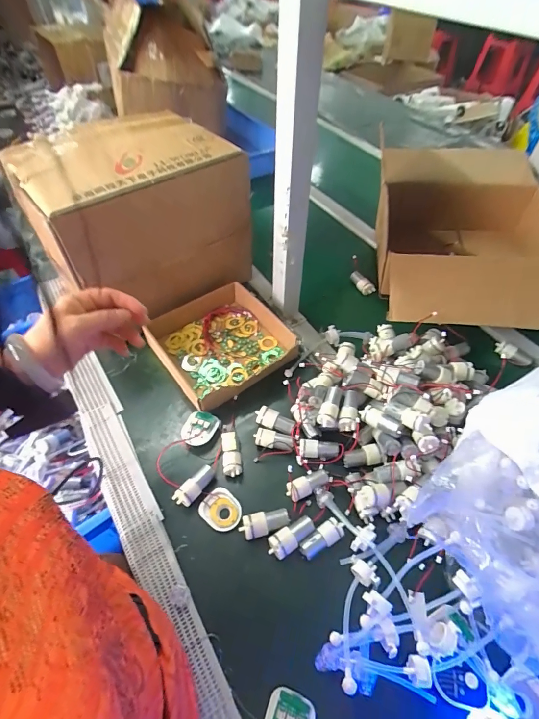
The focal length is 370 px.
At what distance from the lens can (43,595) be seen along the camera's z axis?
0.216 metres

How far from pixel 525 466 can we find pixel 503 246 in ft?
2.441

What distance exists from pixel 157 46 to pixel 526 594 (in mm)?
1375

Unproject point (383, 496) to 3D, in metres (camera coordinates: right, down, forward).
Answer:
(0.151, 0.181, 0.495)

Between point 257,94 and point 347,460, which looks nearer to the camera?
point 347,460

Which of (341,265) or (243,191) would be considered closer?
(243,191)

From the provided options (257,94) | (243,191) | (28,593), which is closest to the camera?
(28,593)

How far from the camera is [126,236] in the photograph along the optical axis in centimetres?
69.0

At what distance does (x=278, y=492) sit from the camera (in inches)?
22.36

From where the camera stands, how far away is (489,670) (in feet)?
1.369

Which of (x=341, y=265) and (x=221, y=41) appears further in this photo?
(x=221, y=41)

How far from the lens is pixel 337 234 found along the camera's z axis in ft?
3.451

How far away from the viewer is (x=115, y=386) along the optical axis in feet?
2.176

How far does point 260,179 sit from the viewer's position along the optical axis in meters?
1.048

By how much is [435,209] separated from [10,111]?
62.43 inches

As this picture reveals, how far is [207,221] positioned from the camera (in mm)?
681

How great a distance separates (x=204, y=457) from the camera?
23.04 inches

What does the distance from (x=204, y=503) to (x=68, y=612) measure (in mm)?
324

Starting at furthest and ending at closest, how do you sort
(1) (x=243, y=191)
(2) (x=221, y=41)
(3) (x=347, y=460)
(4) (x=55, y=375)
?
(2) (x=221, y=41)
(1) (x=243, y=191)
(3) (x=347, y=460)
(4) (x=55, y=375)

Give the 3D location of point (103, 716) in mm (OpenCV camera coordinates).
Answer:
(-85, 183, 191)

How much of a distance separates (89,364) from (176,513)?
12.52 inches

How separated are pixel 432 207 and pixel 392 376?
66.1cm

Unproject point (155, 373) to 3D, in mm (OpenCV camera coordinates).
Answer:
(-207, 25, 680)
